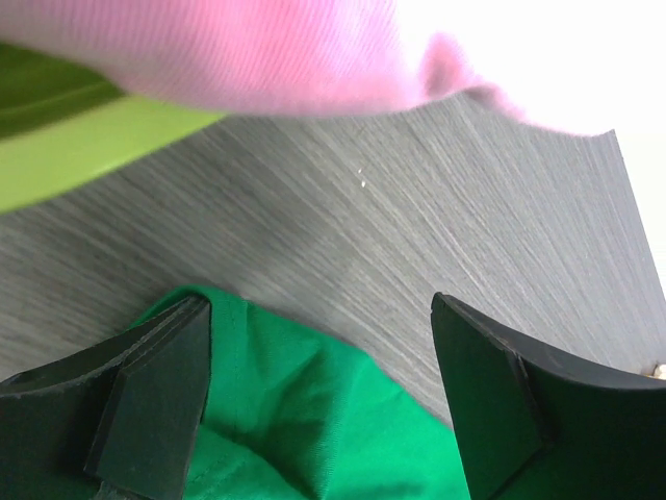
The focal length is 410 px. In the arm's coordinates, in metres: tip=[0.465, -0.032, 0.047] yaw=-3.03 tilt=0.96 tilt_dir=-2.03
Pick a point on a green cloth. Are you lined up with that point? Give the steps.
Green cloth: at (306, 421)
Where the gripper would land if lowered vertically: (281, 289)
Offset right in the image: about 0.010 m
Offset up in the image: about -0.062 m
Image right, in the arm's axes = (cos(yaw), sin(yaw)) = (cos(-3.03), sin(-3.03)) = (-0.994, -0.111)
Image up, in the arm's axes = (-sin(yaw), cos(yaw)) = (0.111, -0.994)
Move = offset right * image right + offset up * image up = 0.010 * (-0.994, -0.111) + (-0.062) * (0.111, -0.994) = (-0.017, 0.061) m
Target = tip + move = (0.465, -0.032) + (-0.017, 0.061) = (0.448, 0.029) m
Distance to move = sqrt((-0.017)^2 + 0.061^2) = 0.063 m
Lined up (within 0.02 m)? 0.063 >= 0.02, so no
